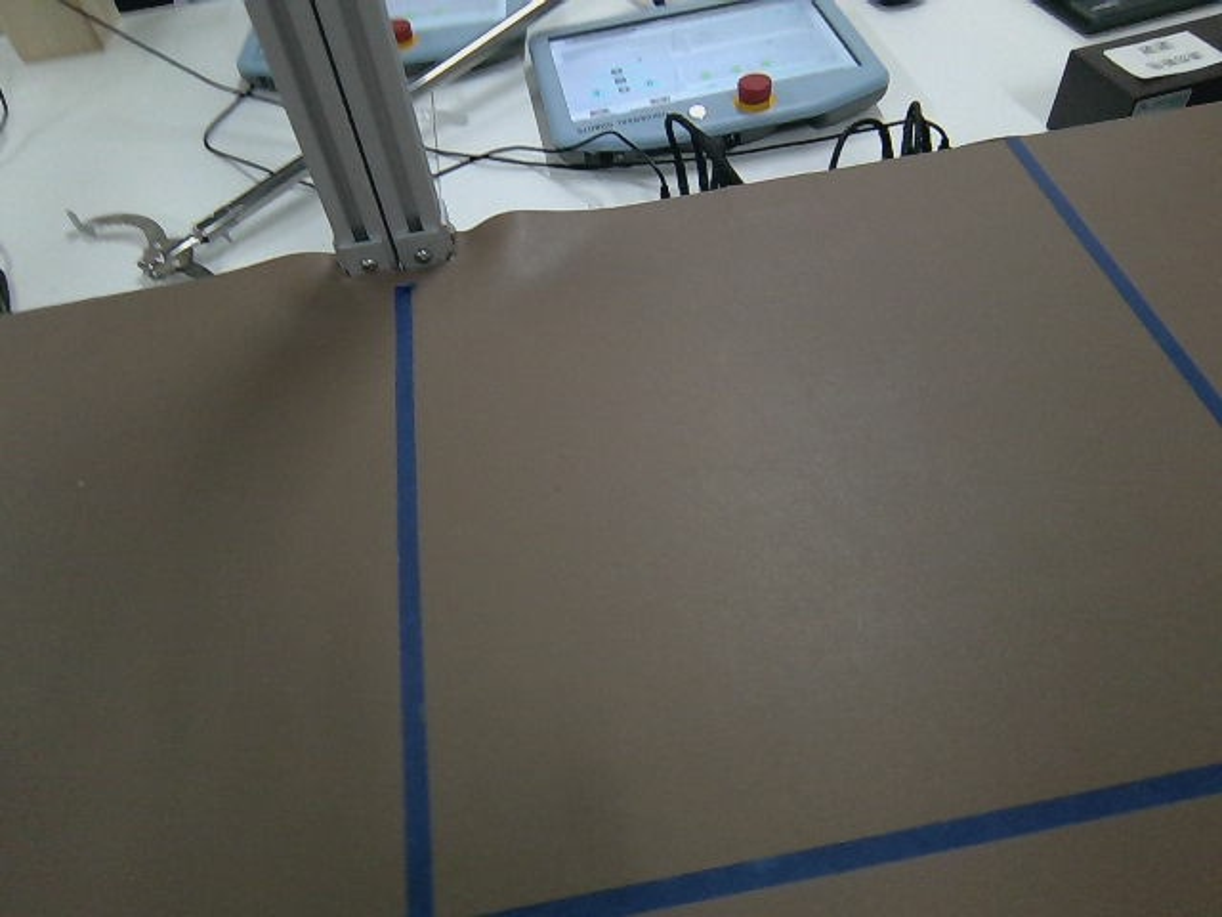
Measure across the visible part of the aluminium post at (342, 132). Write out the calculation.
True span ≈ 6.3 cm
Opposite edges: (299, 145), (413, 111)
Span in the image = sqrt((413 - 299)^2 + (145 - 111)^2) = 119 px
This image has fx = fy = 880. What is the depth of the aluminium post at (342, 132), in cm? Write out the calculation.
Depth = focal length * true span / span in the image = 880 * 6.3 / 119 = 46.6 cm
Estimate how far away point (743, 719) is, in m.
0.356
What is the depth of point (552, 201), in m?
0.743
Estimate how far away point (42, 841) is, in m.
0.350
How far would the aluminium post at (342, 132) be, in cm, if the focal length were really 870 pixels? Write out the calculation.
Depth = focal length * true span / span in the image = 870 * 6.3 / 119 = 46.1 cm
